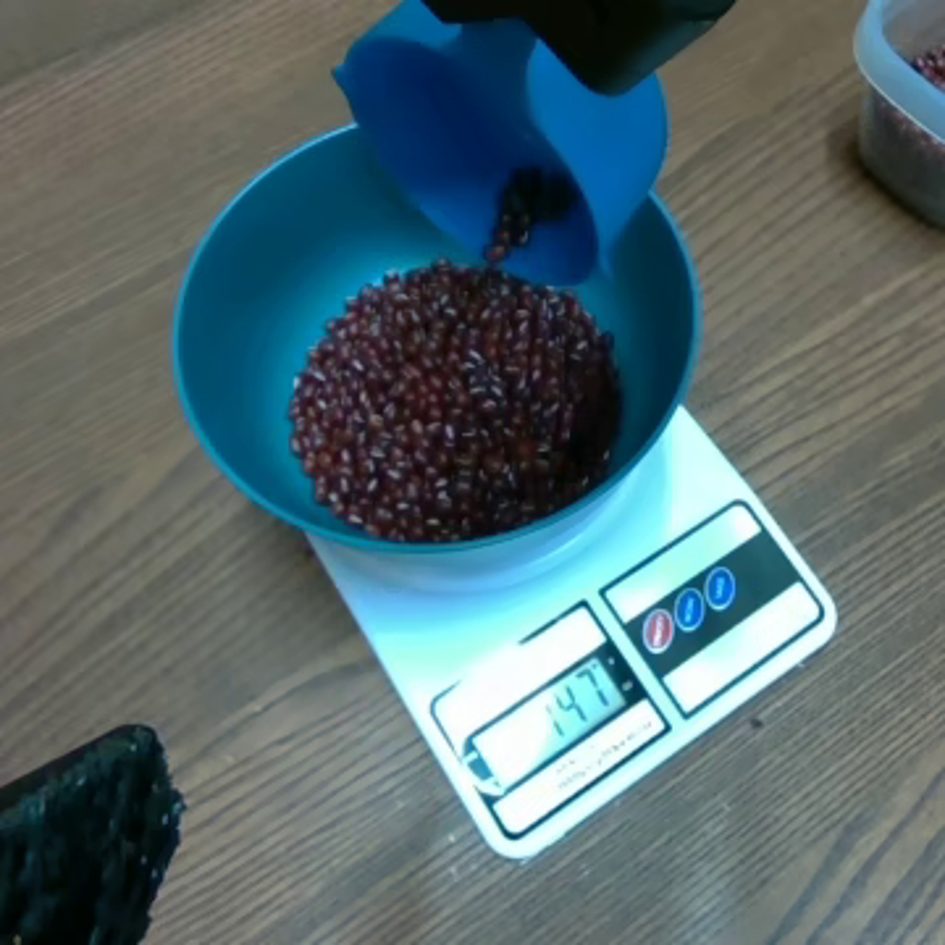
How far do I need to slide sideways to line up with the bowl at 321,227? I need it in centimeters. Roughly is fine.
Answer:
left by 10
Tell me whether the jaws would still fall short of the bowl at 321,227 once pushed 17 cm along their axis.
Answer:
Yes
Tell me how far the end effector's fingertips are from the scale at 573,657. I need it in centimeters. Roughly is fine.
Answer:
22
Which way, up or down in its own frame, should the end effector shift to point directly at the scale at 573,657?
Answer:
down
